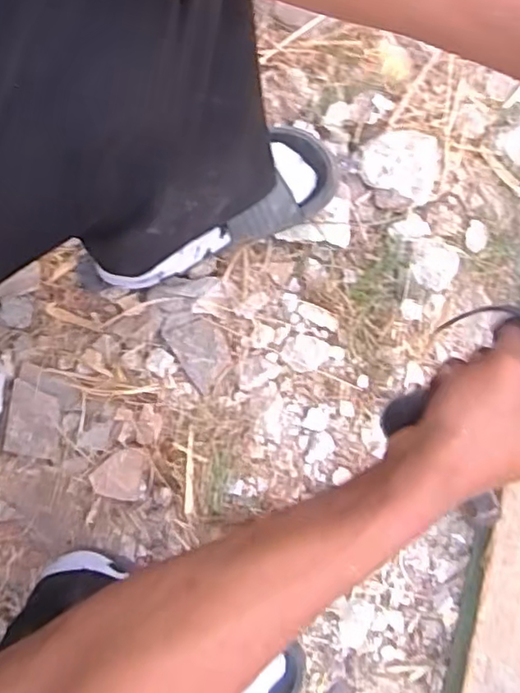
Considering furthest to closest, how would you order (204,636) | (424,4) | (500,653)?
(500,653) > (204,636) > (424,4)

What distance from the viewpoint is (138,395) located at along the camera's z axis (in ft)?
2.189

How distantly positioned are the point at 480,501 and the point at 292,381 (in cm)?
21.1

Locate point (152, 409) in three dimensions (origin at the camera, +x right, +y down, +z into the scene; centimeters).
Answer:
(-11.0, 6.2, 66.6)

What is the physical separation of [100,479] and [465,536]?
37.5cm

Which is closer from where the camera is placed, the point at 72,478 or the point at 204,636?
the point at 204,636

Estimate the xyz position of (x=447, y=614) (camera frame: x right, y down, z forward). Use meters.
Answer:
(0.187, 0.262, 0.656)

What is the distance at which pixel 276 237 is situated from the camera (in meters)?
0.677

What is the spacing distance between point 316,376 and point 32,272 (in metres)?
0.335

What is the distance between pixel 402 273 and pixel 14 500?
0.472m

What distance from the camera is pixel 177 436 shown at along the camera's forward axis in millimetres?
659

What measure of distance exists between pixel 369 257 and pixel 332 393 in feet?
0.480

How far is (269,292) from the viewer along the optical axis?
68.1cm

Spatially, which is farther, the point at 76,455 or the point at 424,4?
the point at 76,455

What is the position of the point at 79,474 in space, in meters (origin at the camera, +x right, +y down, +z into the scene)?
(-0.186, 0.129, 0.680)

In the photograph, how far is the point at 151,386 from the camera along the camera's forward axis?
673 millimetres

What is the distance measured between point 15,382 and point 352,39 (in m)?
0.526

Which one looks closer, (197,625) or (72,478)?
(197,625)

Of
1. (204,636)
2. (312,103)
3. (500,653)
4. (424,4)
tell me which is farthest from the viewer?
(312,103)

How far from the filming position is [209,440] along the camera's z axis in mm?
659

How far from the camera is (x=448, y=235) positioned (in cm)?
65.7

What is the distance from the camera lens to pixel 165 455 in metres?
0.660

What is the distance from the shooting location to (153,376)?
67.8 cm
